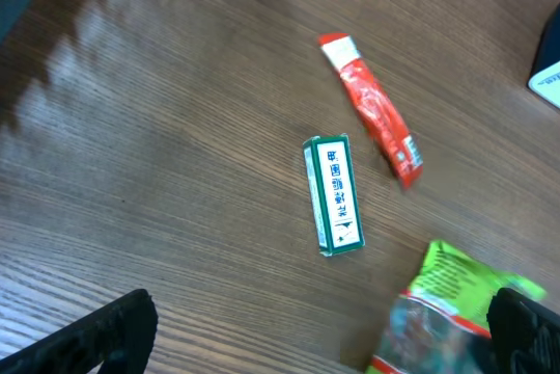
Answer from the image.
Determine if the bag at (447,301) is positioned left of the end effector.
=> no
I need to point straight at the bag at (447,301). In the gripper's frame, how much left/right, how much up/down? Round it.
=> 12cm right and 17cm down
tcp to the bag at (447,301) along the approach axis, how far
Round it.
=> approximately 17cm
